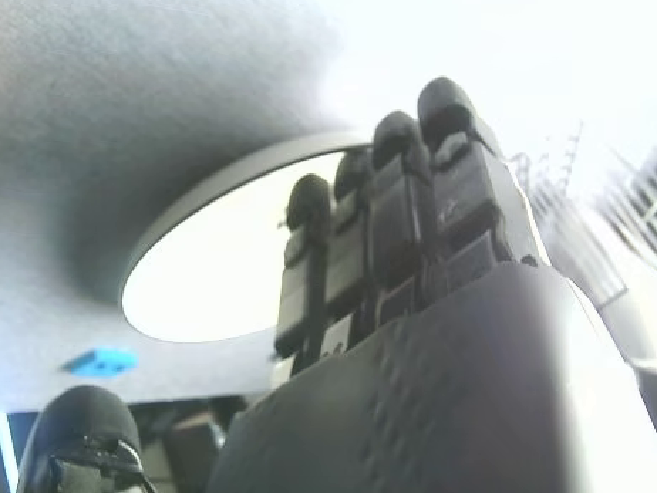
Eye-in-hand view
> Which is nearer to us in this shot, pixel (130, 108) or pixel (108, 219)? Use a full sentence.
Of the two, pixel (130, 108) and pixel (108, 219), the one nearest the camera is pixel (130, 108).
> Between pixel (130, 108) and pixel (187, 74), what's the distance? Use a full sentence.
Between pixel (130, 108) and pixel (187, 74), the distance is 0.023 meters.
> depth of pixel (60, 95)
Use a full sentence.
The estimated depth of pixel (60, 95) from the camera is 0.147 meters.
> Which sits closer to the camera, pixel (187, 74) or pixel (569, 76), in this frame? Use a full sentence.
Of pixel (187, 74) and pixel (569, 76), nearest the camera position is pixel (187, 74).
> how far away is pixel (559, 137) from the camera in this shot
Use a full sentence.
Pixel (559, 137) appears at a camera distance of 0.353 meters.
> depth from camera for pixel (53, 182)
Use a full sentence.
In camera coordinates, pixel (53, 182) has a depth of 0.175 meters.
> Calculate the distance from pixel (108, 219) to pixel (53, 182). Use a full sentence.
Going straight from pixel (108, 219) to pixel (53, 182) covers 0.035 meters.
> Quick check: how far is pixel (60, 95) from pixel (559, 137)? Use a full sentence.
distance from pixel (60, 95) to pixel (559, 137) is roughly 0.329 meters
